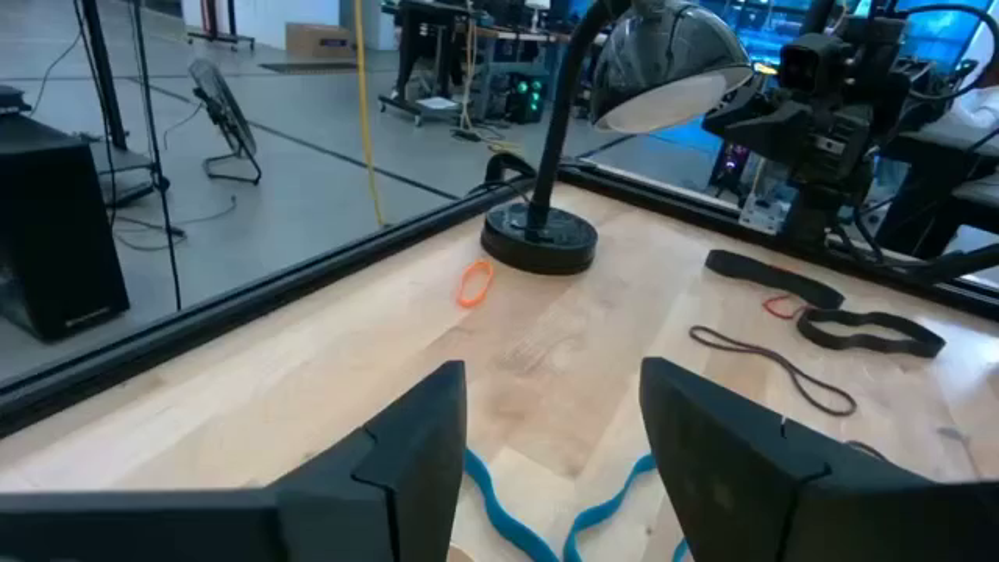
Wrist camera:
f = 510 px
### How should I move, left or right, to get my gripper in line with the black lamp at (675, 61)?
Right

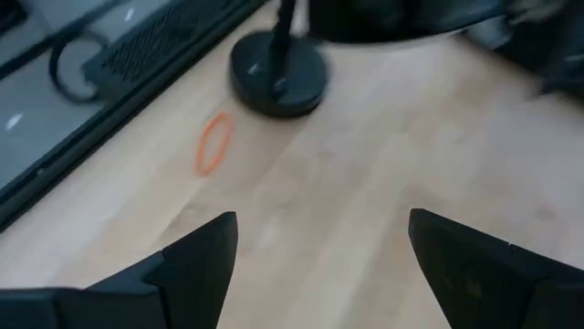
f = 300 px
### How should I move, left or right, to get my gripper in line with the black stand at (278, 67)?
Left

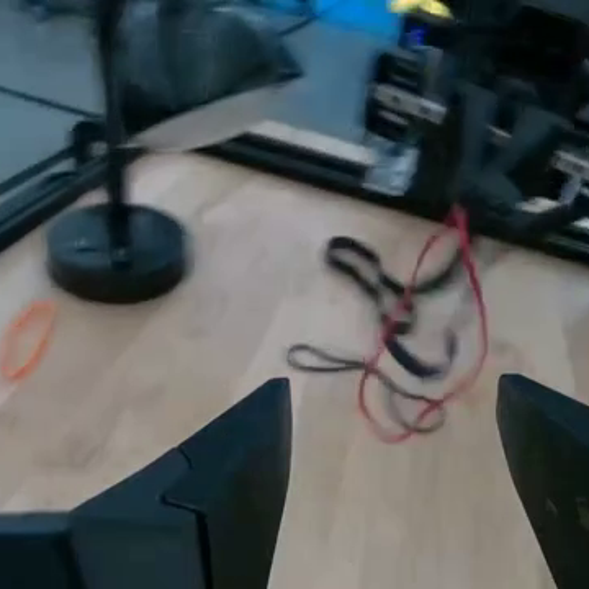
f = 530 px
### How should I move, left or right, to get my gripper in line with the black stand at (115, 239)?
Left

